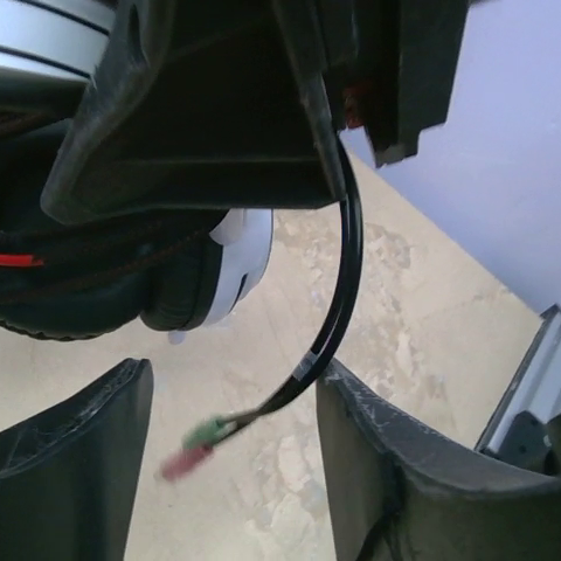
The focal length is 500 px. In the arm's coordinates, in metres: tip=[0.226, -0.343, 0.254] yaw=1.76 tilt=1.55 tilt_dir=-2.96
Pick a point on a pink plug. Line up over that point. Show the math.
Pink plug: at (184, 462)
Going straight down, the gripper lands at: (232, 370)
Error right in the image ≈ 0.033 m (measured in the arm's xy plane; from this camera angle, the point appears left of the landing spot)
Error up in the image ≈ 0.060 m (measured in the arm's xy plane; from this camera angle, the point appears below the landing spot)
Image right, in the arm's axes = (cos(yaw), sin(yaw)) = (cos(1.76), sin(1.76)) = (-0.188, 0.982)
Image up, in the arm's axes = (-sin(yaw), cos(yaw)) = (-0.982, -0.188)
Move = error right × image right + error up × image up = 0.033 × (-0.188, 0.982) + 0.060 × (-0.982, -0.188) = (-0.065, 0.021) m
Goal = tip + move = (0.226, -0.343) + (-0.065, 0.021) = (0.161, -0.322) m
Length of the move = √((-0.065)² + 0.021²) = 0.068 m
Lined up before moving (within 0.02 m)? 0.068 ≥ 0.02, so no
